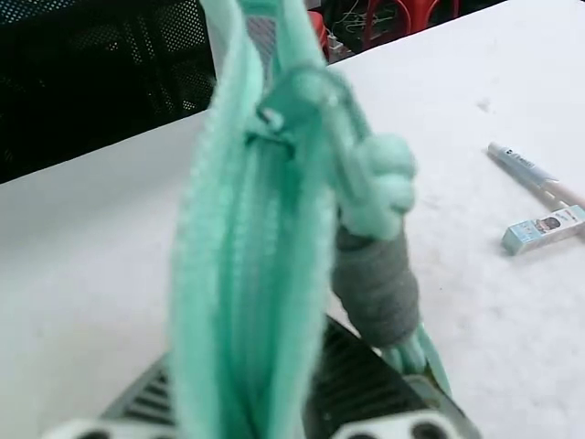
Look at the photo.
Operator: What's the z-distance of the pen seen at <526, 169> from the camera?
Robot: 33.7 cm
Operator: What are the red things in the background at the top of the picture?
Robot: red chairs or stools
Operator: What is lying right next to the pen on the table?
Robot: a small light-blue and white box
Operator: Distance, the pouch seen at <242, 273> to the pen seen at <526, 169>?
Robot: 29.9 cm
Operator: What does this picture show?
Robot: A gripper holds up a mint-green zippered item over a white table, with a pen and a small box lying on the right.
